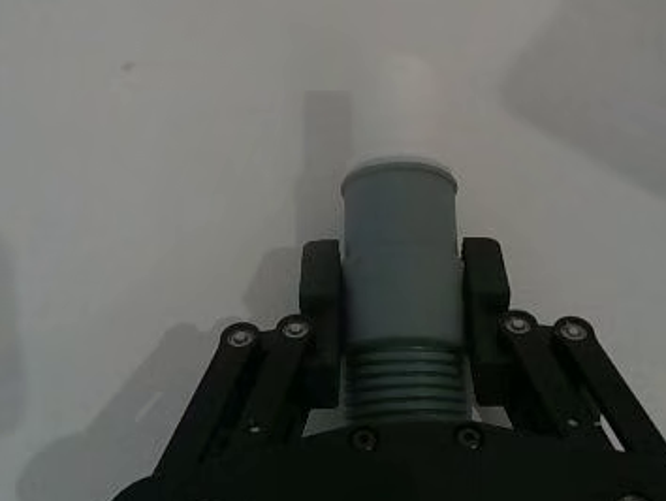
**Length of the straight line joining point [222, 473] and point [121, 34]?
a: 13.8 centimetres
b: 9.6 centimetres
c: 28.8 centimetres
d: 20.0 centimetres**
b

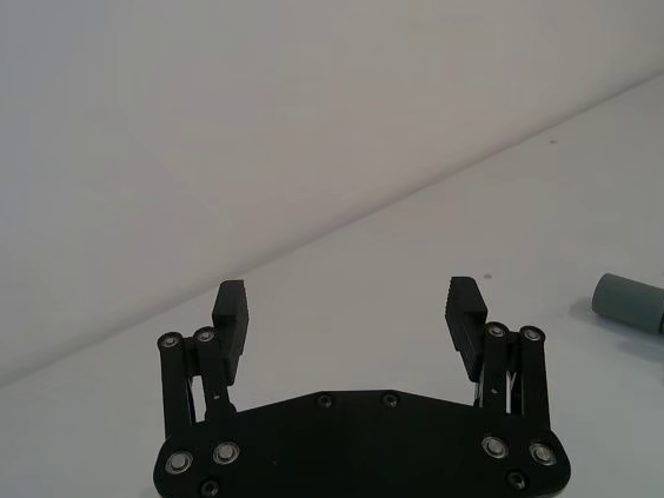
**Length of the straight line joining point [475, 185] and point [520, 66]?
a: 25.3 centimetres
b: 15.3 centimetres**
b

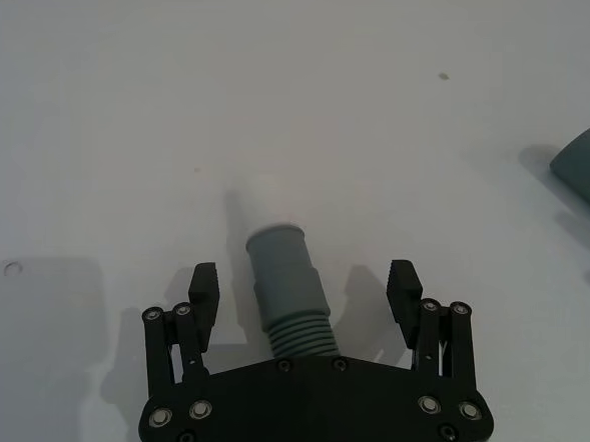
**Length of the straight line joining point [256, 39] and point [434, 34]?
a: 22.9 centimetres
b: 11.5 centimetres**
b

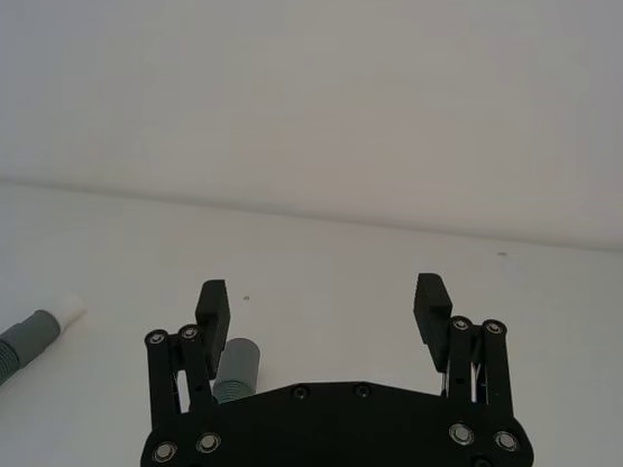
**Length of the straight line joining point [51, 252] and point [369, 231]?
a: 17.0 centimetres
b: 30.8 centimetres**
b

